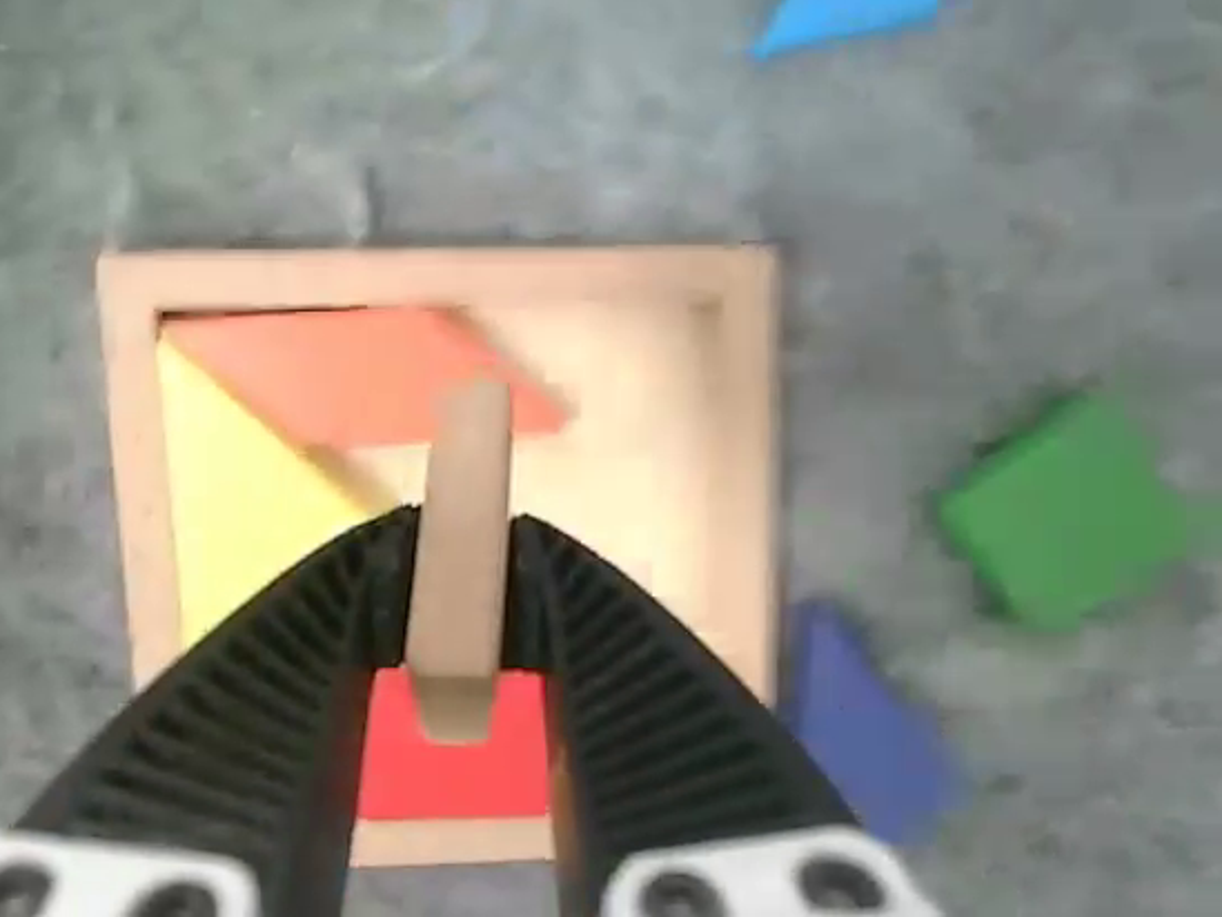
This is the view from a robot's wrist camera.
Question: Give your best guess for how wide the green square at column 1067, row 521 is. No need to be exact. Write numbers in words.
Answer: Four centimetres

Question: How far from the camera would you say the green square at column 1067, row 521 is? No need to be exact. Write numbers in words.
Answer: Twenty centimetres

